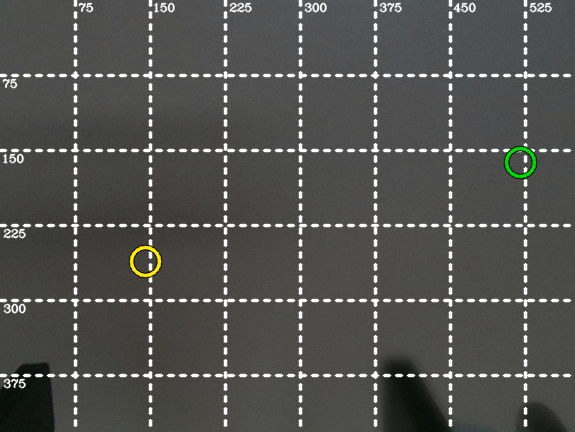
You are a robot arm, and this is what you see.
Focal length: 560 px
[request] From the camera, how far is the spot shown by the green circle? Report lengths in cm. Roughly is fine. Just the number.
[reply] 60
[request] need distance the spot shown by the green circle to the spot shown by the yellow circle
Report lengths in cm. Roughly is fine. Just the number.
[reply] 42
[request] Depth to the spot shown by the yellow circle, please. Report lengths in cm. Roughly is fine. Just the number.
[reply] 62
